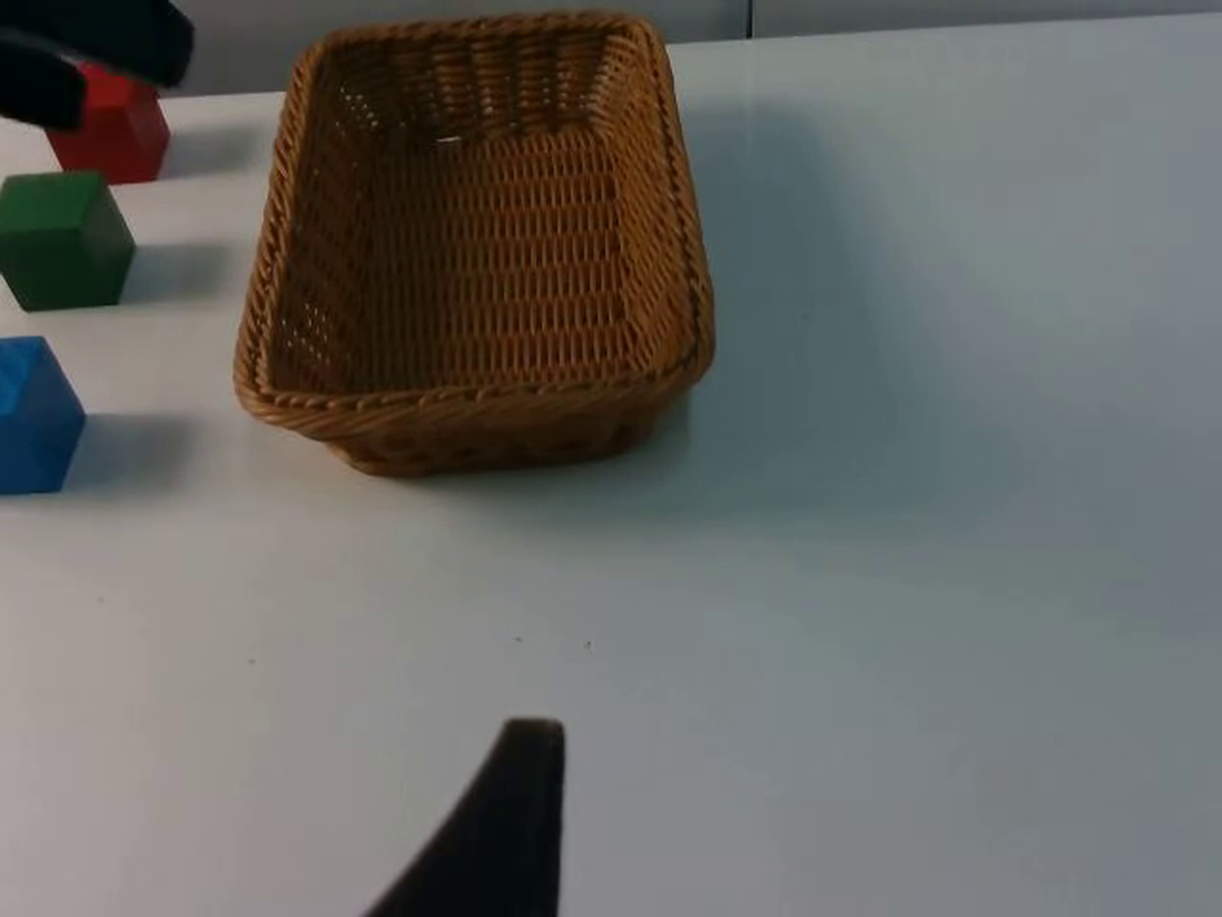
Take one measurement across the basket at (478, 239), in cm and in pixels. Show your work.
Physical size ≈ 19.6 cm
Opposite edges: (254, 263), (701, 227)
Apparent size = √((701 − 254)² + (263 − 227)²) = 448 px
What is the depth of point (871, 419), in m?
0.52
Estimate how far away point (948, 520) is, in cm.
48.2
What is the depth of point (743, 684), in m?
0.44
